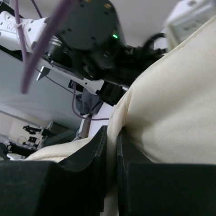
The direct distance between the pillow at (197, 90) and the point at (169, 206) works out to 0.12 m.
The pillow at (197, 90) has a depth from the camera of 0.13 m.
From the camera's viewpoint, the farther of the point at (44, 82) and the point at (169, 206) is the point at (44, 82).
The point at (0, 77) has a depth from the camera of 2.16 m.
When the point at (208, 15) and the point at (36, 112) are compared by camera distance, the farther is the point at (36, 112).
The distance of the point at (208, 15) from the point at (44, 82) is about 2.21 m.
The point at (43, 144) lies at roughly 2.09 m from the camera.
